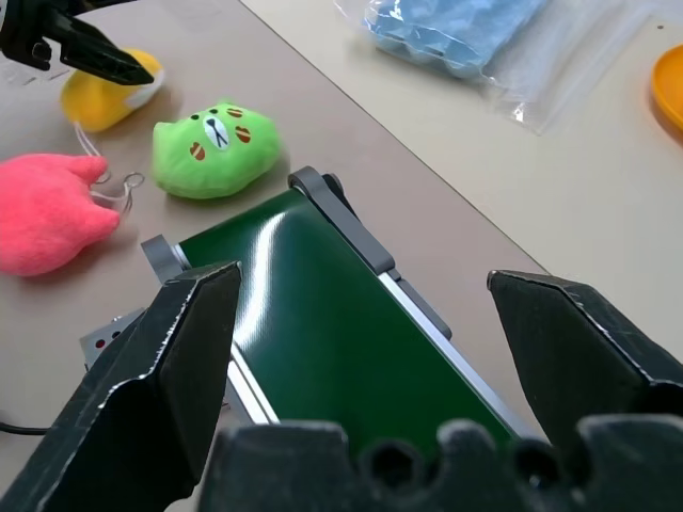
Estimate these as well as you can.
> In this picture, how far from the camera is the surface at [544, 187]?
The depth is 0.355m.
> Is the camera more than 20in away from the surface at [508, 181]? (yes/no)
No.
